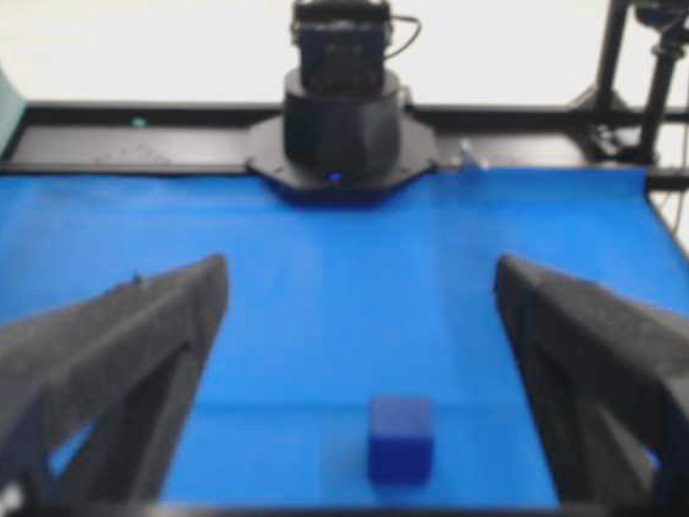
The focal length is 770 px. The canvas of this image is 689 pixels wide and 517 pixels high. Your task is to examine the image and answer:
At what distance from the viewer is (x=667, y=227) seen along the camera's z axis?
73.2cm

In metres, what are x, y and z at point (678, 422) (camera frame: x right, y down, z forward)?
(0.038, 0.019, 0.088)

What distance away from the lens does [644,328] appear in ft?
0.360

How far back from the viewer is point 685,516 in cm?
8.4

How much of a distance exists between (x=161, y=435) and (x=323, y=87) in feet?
2.166

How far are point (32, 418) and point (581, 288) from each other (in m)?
0.089

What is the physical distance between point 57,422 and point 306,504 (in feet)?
1.287

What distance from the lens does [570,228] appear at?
28.92 inches

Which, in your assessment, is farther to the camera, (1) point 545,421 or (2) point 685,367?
(1) point 545,421

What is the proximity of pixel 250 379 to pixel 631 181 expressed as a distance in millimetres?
452

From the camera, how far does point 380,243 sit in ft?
2.332

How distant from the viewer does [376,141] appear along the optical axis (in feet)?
2.522

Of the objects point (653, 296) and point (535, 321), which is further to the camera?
point (653, 296)

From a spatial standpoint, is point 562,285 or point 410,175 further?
point 410,175

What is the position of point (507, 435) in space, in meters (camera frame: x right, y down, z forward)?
(0.109, 0.118, 0.516)

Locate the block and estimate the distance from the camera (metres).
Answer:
[402, 437], 0.459 metres

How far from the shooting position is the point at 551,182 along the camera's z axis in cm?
77.8

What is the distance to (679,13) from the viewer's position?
22.10 inches
